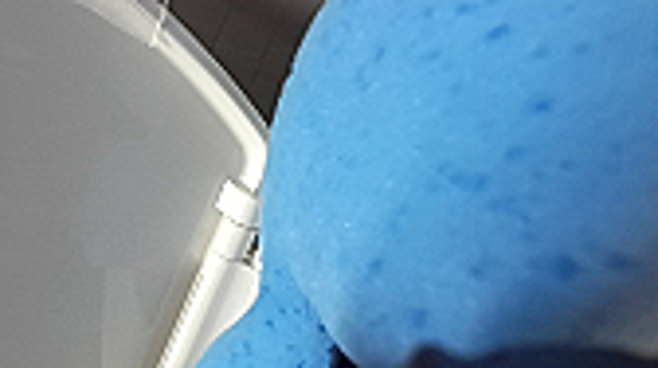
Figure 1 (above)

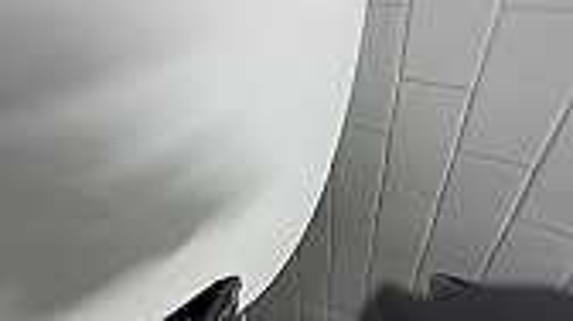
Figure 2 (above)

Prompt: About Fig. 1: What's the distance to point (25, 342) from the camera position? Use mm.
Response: about 189 mm

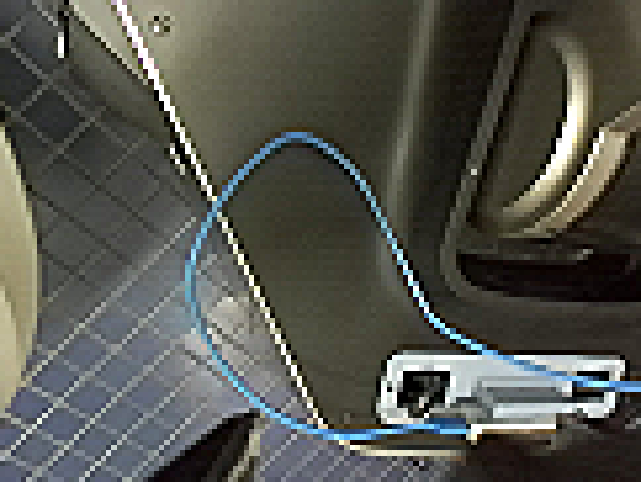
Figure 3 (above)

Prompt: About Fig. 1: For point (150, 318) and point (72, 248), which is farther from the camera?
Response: point (150, 318)

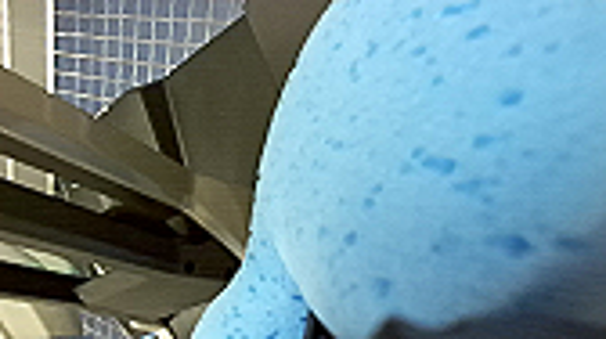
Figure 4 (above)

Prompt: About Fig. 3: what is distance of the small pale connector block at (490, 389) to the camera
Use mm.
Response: about 346 mm

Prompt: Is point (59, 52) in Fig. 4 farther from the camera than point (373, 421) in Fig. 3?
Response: yes

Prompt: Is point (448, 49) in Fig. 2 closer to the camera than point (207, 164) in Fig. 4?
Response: yes

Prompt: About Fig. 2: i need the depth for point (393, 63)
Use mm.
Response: about 348 mm

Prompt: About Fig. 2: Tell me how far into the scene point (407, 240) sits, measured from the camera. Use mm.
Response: about 471 mm

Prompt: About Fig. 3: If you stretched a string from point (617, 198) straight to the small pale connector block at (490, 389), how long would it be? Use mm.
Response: about 172 mm

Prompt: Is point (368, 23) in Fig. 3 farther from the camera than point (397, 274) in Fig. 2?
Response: no

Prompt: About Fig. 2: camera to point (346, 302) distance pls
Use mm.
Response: about 650 mm

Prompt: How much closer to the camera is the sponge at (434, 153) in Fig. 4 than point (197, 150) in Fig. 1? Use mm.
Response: 148 mm

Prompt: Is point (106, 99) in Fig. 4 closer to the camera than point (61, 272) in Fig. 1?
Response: no

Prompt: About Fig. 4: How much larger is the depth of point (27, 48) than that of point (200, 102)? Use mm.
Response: about 375 mm

